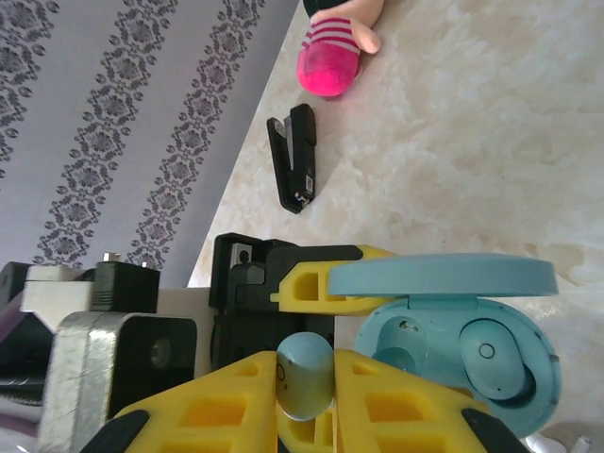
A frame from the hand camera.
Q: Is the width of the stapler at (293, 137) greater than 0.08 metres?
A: No
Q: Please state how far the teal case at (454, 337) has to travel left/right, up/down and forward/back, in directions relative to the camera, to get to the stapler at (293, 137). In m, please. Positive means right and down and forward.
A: -0.058, -0.159, 0.395
